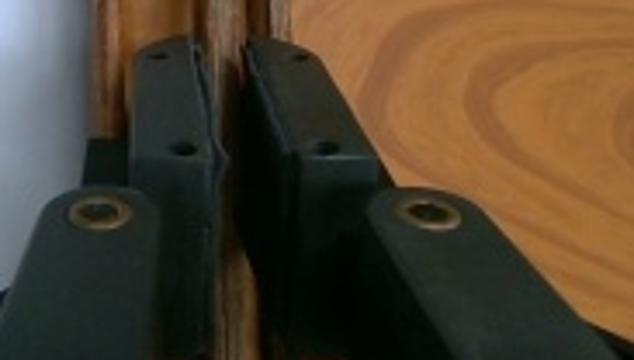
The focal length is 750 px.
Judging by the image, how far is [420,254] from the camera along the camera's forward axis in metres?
0.071

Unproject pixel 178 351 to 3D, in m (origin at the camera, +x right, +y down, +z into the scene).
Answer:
(-0.015, 0.018, 0.081)

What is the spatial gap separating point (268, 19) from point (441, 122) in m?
0.051

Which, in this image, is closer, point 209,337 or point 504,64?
point 209,337

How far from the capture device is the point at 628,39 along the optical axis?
188 mm

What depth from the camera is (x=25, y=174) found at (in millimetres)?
102

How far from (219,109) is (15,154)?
0.030m

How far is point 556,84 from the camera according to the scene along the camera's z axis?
16.8 cm

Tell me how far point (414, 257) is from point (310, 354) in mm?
22

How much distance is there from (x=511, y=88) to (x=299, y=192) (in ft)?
0.299

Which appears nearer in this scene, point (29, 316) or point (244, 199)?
point (29, 316)

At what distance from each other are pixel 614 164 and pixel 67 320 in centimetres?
14.2

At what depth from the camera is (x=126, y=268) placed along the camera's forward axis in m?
0.064

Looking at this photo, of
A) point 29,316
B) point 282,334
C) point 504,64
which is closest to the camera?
point 29,316

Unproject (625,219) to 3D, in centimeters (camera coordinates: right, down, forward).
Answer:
(6.2, 0.7, 17.1)

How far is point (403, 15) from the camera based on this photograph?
14.8cm

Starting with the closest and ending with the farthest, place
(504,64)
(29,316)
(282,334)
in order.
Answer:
(29,316), (282,334), (504,64)

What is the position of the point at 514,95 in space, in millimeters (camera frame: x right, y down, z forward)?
(38, -17, 159)

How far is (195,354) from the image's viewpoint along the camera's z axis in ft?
0.269

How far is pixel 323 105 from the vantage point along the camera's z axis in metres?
0.089

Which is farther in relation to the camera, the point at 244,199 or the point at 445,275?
the point at 244,199

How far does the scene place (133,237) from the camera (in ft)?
0.225

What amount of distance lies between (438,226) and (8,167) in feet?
0.195
